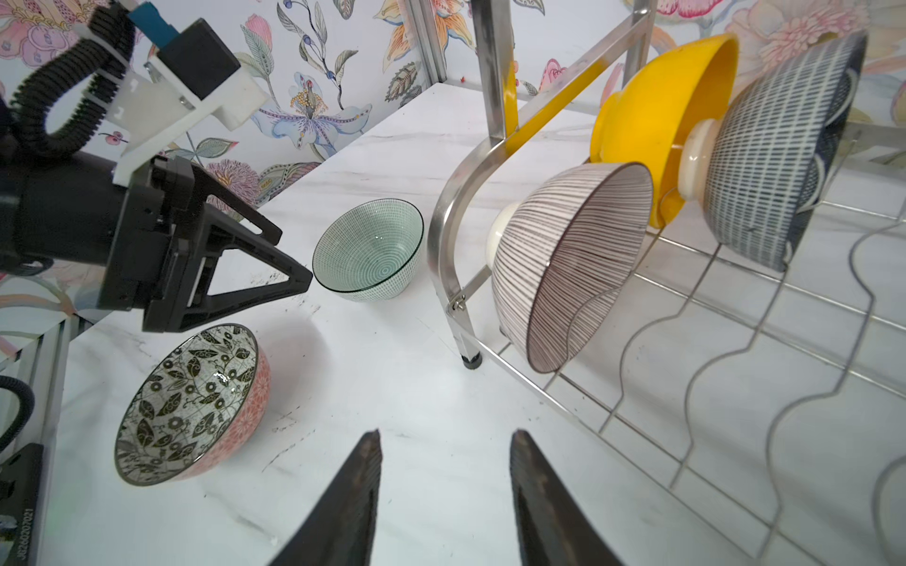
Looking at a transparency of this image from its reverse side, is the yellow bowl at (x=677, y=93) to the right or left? left
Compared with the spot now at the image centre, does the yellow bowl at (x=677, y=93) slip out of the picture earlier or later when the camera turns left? earlier
